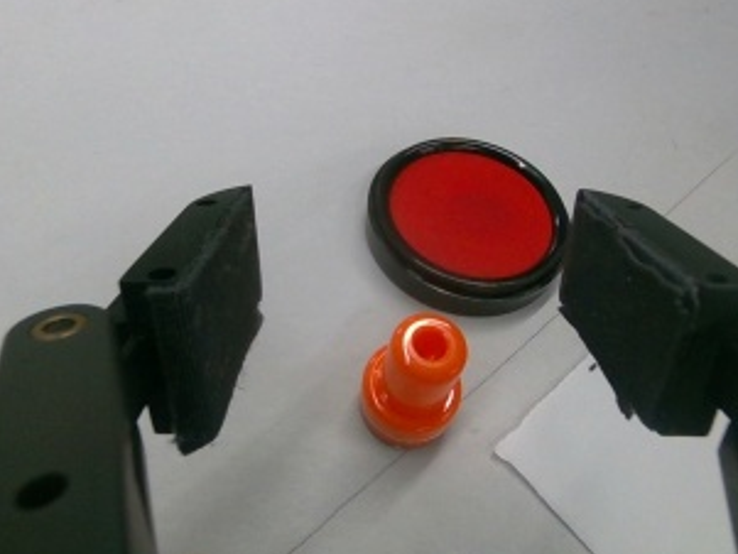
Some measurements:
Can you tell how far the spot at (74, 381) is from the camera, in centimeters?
6.5 centimeters.
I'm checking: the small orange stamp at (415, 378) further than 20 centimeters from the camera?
No.
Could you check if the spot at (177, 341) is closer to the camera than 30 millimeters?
No.
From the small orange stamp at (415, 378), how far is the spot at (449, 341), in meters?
0.011 meters.
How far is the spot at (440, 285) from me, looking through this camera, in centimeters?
15.9 centimeters.
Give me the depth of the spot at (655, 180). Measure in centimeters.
21.4 centimeters.
